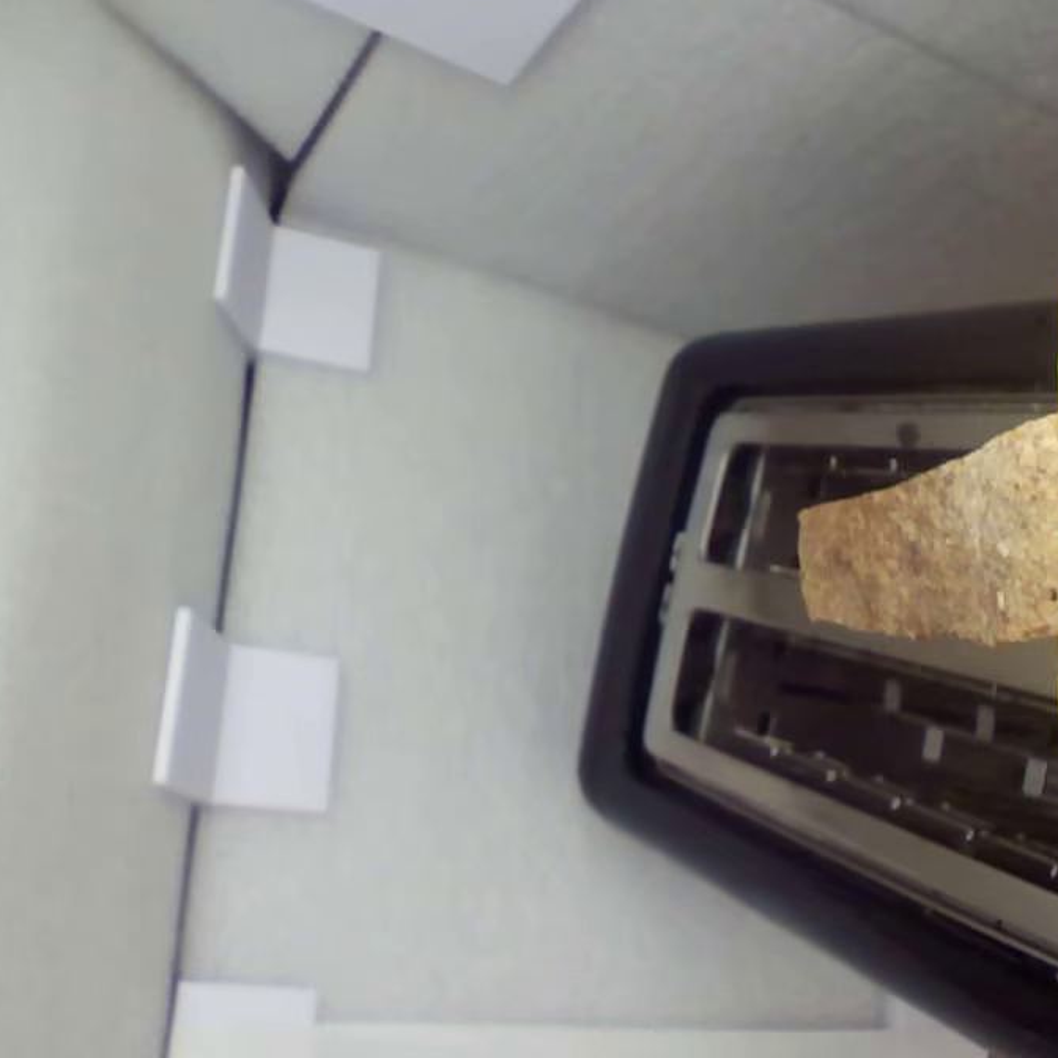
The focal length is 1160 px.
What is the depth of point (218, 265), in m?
0.533
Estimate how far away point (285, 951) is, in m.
0.508
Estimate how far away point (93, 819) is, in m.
0.425
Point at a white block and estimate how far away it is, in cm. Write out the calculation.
Pixel: (247, 706)
Edge pixels: (238, 807), (259, 648)
Size in the image = √((259 − 238)² + (807 − 648)²) = 160 px
Real size ≈ 6.9 cm
Distance from the camera = focal length × real size / size in the image = 1160 × 6.9 / 160 = 50.0 cm
